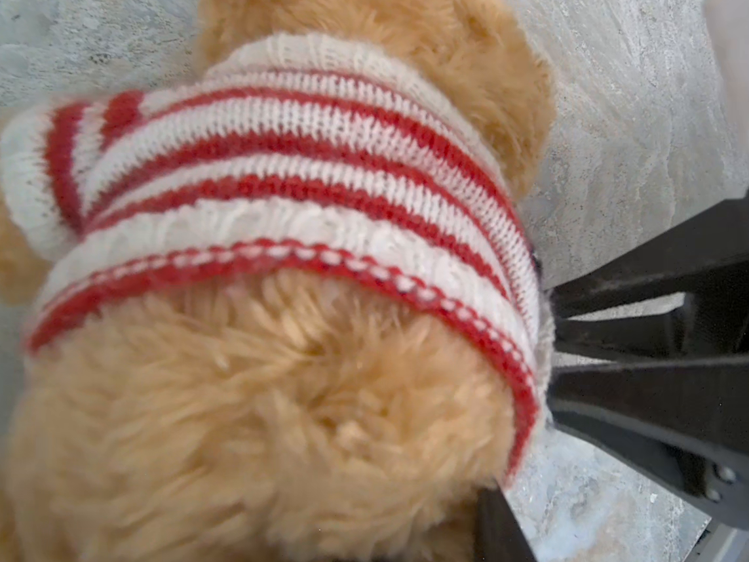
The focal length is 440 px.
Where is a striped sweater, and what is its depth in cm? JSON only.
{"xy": [307, 160], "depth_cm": 7.5}
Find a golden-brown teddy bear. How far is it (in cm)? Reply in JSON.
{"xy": [259, 248], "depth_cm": 6.8}
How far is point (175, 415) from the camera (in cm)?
6.2
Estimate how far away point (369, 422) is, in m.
0.069
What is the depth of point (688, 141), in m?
0.341
